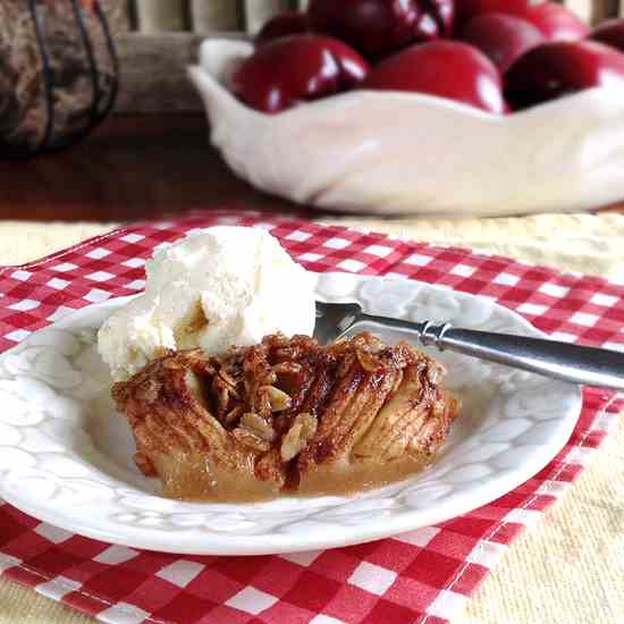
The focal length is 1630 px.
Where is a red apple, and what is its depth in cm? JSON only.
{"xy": [443, 74], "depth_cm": 76.0}
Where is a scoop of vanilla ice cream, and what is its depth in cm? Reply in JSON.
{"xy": [211, 298], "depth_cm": 48.1}
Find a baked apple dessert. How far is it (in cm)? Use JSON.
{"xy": [286, 419], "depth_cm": 43.7}
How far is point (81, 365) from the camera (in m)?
0.50
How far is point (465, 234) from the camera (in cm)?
70.5
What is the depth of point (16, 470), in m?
0.42
